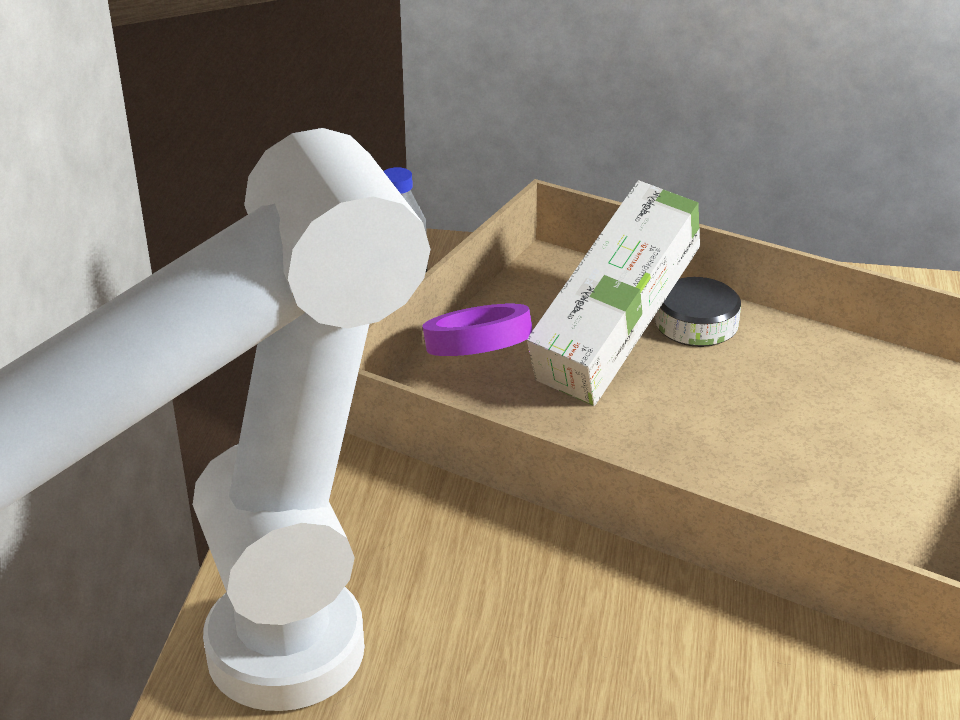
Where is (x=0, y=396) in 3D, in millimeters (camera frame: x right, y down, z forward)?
(-278, 21, 831)

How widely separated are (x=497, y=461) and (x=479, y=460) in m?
0.019

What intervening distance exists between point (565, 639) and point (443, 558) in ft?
0.440

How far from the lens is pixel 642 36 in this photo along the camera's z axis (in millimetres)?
1779

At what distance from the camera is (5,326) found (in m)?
1.393

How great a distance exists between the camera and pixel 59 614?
5.190 feet

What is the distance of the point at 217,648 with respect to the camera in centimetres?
107.1

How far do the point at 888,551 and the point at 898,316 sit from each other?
0.315m

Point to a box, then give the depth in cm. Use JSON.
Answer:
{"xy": [615, 292], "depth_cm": 134.9}

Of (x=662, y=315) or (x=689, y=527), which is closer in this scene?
(x=689, y=527)

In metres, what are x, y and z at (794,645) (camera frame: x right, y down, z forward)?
(0.245, 0.223, 1.118)

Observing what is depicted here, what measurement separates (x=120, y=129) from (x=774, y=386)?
78.6 centimetres

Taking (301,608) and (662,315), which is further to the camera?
(662,315)

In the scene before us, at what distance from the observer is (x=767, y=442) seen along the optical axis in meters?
1.318

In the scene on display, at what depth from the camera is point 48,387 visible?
2.735ft

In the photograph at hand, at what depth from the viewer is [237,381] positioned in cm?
264.6

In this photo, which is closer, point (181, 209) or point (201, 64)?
point (181, 209)

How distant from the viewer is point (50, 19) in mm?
1428
